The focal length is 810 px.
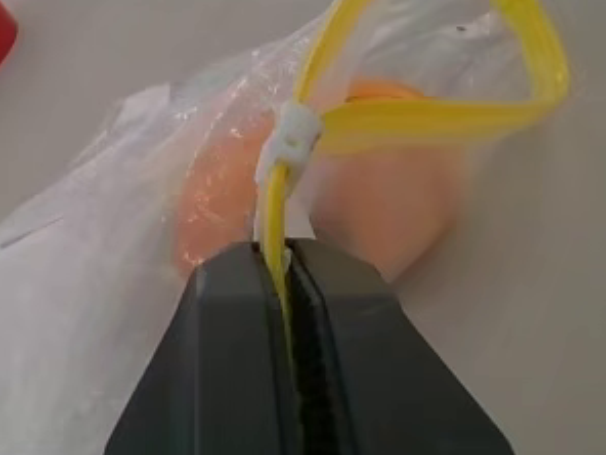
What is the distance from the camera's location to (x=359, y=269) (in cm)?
8.7

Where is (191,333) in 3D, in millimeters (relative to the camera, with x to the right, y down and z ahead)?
(-10, 10, 74)

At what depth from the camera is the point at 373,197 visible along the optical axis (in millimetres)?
183

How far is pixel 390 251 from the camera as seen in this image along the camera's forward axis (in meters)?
0.187

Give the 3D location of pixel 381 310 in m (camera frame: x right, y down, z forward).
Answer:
(0.007, 0.008, 0.078)

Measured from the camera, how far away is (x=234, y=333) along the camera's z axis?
0.073 meters

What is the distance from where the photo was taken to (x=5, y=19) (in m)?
0.463

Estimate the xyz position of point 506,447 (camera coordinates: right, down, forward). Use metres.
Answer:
(0.016, 0.018, 0.068)

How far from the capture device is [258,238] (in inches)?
3.80

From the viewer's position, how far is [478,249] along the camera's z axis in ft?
0.648

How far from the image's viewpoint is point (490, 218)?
202 mm

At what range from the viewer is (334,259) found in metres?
0.090
